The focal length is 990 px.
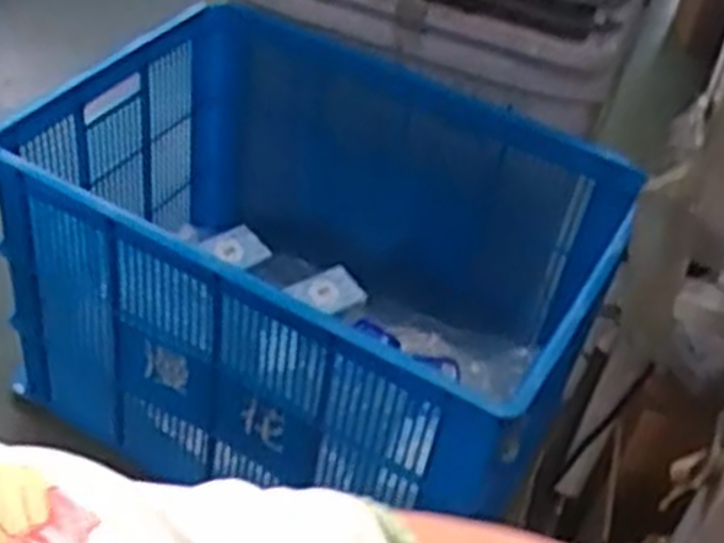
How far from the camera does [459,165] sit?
1.608 metres

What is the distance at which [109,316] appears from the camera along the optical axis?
135.8 centimetres

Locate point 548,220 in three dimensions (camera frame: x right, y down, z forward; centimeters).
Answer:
(29.1, -8.1, 157.3)

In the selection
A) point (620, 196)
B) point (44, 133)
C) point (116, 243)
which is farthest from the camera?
point (620, 196)

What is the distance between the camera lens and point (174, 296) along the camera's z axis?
1252mm

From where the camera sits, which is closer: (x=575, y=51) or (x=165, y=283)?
(x=165, y=283)

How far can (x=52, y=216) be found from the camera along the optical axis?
4.084ft

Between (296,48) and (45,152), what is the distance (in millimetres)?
416

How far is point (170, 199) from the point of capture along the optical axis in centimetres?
169.6

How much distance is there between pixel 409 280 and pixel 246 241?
301mm

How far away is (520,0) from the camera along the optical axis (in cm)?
143.8

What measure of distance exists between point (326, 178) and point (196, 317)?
49.3 centimetres

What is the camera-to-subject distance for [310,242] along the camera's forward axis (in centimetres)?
179.1

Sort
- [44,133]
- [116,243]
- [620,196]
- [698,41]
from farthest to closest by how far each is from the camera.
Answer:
[698,41] > [620,196] > [44,133] > [116,243]

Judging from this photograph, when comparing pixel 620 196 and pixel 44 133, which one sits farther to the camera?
pixel 620 196

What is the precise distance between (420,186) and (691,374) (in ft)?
1.818

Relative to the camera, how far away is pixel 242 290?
1.199 metres

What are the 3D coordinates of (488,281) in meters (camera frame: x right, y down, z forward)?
(0.215, 0.017, 1.705)

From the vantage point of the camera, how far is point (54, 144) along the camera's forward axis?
4.522 ft

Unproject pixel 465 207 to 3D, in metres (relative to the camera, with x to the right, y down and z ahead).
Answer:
(0.169, -0.106, 1.643)

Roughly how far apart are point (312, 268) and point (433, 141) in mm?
352

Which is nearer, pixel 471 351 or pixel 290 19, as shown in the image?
pixel 290 19

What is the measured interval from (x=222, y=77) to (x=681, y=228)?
30.52 inches
